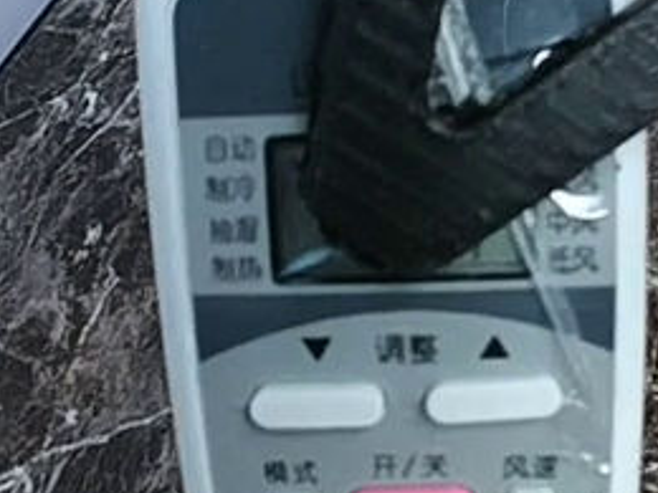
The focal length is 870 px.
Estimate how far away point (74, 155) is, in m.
0.505
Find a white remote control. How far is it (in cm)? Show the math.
Location: (408, 476)
Endpoints: (165, 341), (644, 341)
Size in the image = 644 − 165 = 479 px
Real size ≈ 5.2 cm
Distance from the camera = focal length × real size ÷ size in the image = 870 × 5.2 ÷ 479 = 9.4 cm
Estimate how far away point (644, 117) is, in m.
0.080
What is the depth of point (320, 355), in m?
0.090
